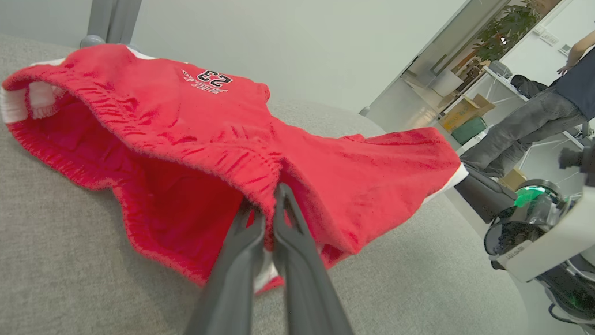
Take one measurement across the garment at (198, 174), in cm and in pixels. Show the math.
True span ≈ 26.0 cm
Edges: (5, 123), (395, 227)
Span in pixels = √((395 - 5)² + (227 - 123)²) = 404 px
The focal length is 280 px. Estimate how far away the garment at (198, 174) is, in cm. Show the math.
Depth = focal length × true span / span in pixels = 280 × 26.0 / 404 = 18.0 cm
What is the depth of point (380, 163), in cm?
25.8
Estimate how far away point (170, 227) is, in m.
0.16
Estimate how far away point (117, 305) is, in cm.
13.8
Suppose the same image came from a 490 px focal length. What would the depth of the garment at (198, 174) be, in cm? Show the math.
Depth = focal length × true span / span in pixels = 490 × 26.0 / 404 = 31.5 cm
